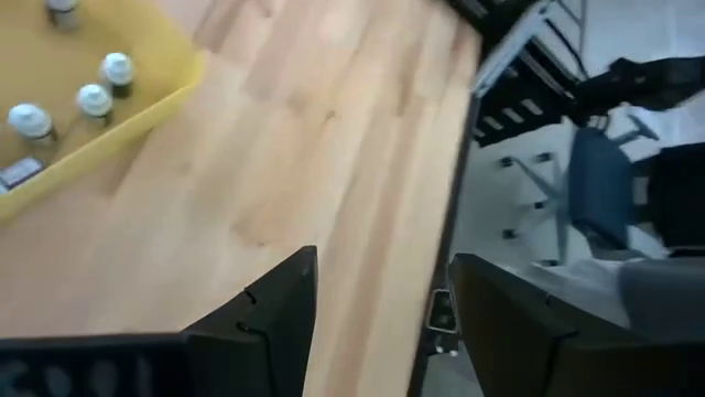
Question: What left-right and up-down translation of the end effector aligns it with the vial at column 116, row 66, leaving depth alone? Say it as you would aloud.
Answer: Left by one hundred seventy-six millimetres, up by sixty millimetres.

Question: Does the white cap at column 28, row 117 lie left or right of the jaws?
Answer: Left.

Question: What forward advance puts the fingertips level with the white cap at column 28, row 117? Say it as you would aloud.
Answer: One hundred nineteen millimetres.

